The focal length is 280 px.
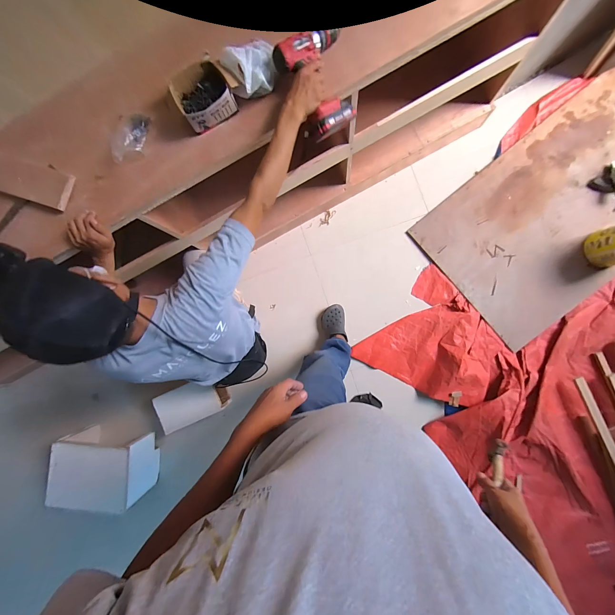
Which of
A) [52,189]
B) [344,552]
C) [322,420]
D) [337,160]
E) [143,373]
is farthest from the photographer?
[337,160]

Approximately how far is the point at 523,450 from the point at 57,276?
1684mm

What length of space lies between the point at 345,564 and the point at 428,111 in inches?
51.99

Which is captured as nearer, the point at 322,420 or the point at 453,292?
the point at 322,420

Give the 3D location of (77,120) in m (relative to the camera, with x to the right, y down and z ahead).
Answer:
(-0.618, -0.503, 0.744)

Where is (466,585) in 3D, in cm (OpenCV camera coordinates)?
(10.0, 17.5, 17.4)

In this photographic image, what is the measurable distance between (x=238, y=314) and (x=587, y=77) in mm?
1792

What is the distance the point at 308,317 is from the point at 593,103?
1554mm

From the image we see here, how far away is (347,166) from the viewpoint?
1112 millimetres

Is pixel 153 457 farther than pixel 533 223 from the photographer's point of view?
Yes

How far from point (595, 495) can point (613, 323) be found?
0.727 meters

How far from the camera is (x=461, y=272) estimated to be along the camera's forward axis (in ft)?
4.141

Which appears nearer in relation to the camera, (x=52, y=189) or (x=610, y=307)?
(x=52, y=189)

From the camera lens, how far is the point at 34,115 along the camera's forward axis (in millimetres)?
742

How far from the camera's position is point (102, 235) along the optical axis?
2.471 feet

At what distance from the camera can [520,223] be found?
122.1 centimetres

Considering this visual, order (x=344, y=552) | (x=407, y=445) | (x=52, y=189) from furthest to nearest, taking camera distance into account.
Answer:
(x=52, y=189), (x=407, y=445), (x=344, y=552)

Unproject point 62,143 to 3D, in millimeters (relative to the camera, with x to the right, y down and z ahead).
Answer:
(-680, -456, 767)

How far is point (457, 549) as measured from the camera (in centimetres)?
20.0

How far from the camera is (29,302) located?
1.404ft

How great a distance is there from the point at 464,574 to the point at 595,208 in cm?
160.4

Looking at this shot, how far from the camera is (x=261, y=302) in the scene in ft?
4.551

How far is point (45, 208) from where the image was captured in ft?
2.599
